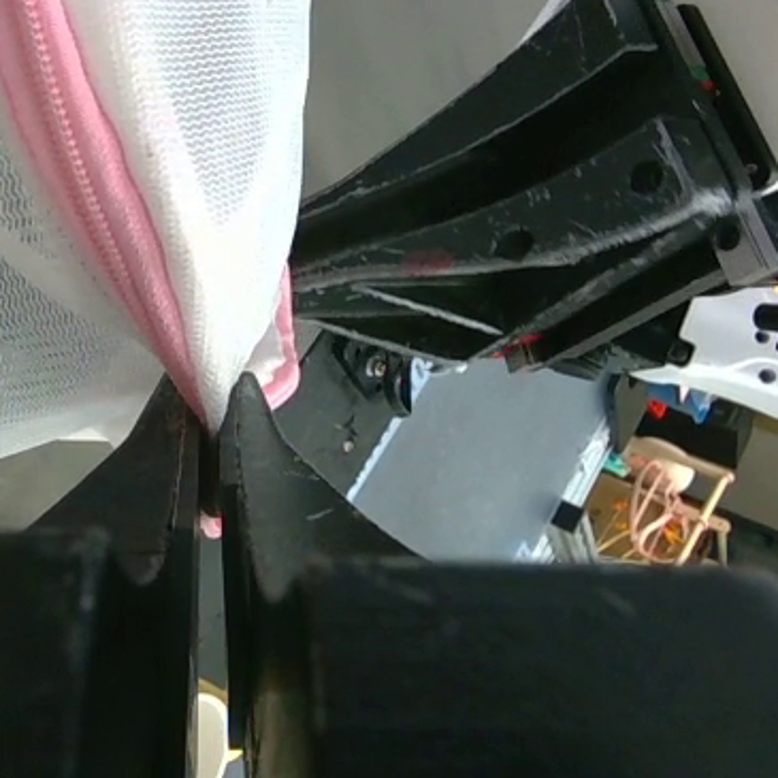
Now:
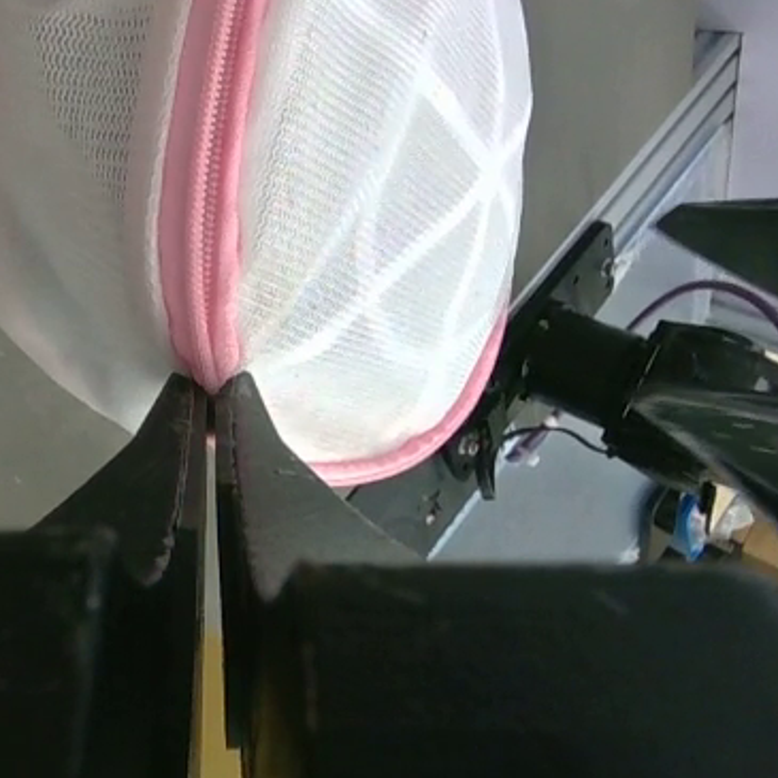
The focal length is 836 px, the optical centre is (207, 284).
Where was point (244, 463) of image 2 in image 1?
on the gripper
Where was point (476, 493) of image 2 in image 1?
[394, 413]
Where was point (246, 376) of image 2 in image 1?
moved
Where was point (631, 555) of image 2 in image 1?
on the gripper
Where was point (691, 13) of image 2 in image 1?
out of view
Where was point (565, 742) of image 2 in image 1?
on the gripper
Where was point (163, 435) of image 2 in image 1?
on the gripper
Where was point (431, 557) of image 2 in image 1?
on the gripper
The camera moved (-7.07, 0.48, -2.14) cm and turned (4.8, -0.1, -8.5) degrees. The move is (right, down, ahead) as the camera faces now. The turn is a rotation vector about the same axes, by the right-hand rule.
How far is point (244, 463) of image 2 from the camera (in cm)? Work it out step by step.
Match in image 1: it moves with the camera, so can't triangulate
Depth by eye ≈ 9.8 cm
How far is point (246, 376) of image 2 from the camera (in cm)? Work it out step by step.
Match in image 1: it moved, so can't triangulate
Depth by eye ≈ 13.7 cm
